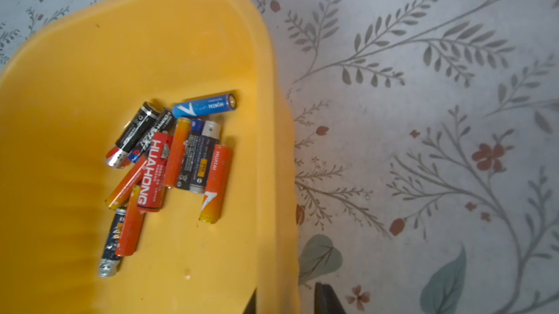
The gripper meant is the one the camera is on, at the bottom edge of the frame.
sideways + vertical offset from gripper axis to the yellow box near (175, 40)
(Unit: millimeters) Shift 65mm to the left and 90mm up.
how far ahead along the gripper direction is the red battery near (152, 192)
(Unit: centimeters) Around 6.1cm forward.
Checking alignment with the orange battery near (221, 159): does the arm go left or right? I'm going with left.
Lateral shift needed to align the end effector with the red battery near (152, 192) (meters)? That's 0.090m to the left.
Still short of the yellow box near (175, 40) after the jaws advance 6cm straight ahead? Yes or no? Yes
